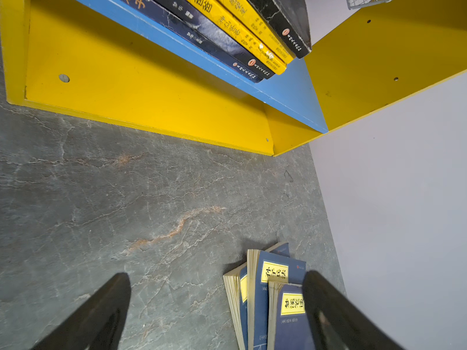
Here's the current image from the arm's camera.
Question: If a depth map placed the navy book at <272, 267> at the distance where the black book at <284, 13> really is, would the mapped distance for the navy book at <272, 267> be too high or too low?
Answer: too low

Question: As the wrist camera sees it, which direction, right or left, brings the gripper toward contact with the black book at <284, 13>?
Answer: right

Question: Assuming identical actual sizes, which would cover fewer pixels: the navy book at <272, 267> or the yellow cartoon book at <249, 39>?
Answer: the navy book

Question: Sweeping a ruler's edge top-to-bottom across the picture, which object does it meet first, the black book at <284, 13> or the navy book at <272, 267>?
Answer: the black book

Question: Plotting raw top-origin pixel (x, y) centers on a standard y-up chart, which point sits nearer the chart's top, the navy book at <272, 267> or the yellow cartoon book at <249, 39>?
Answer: the navy book

